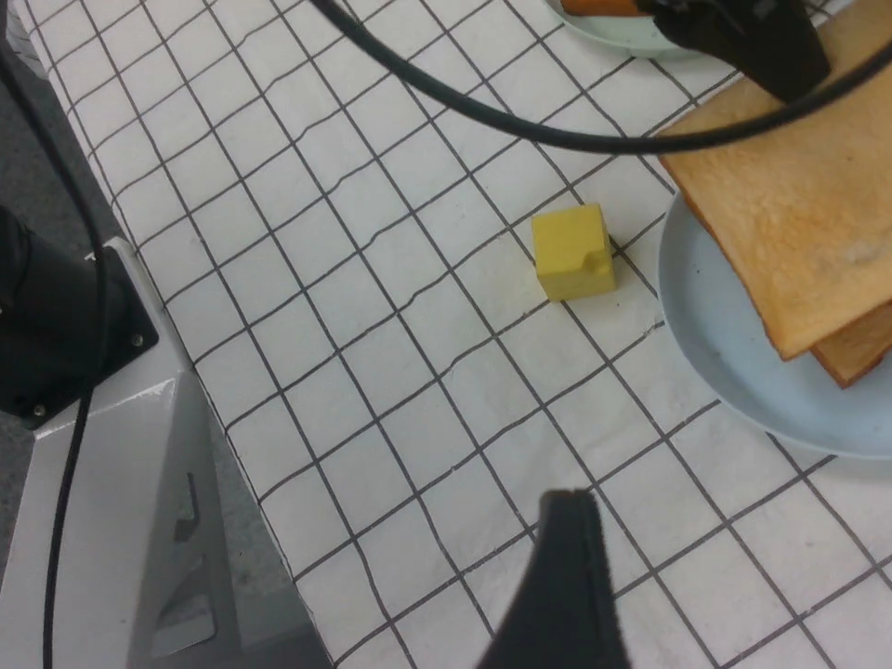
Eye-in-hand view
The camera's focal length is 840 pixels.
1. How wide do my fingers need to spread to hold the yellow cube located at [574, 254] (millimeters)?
37 mm
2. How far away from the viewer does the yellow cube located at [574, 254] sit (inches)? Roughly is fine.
16 in
